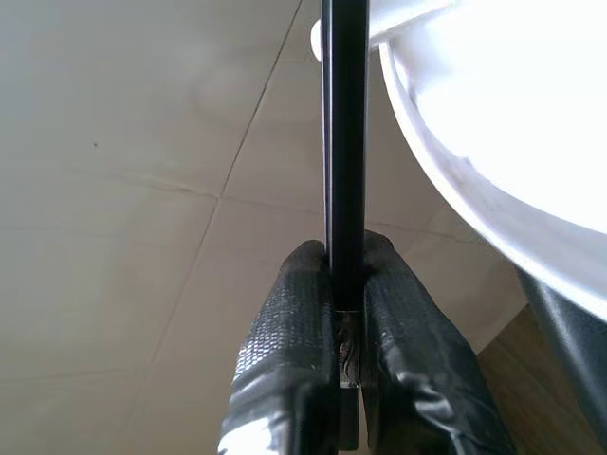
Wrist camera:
Tell me if the thin black chopstick near (344,123) is farther away than pixel (474,143). True or false?
=> False
Along the camera's optical axis, how much farther is pixel (211,231) than pixel (574,206) (cm)? No need to be exact. Tell me briefly.
=> Looks like 19 centimeters.
I'd like the distance from the camera to pixel (142,33). In cm, please. No need to be exact. Tell me briefly.
=> 19 centimeters.
Does pixel (194,199) lie farther from the camera than pixel (266,315)? True or false?
=> True
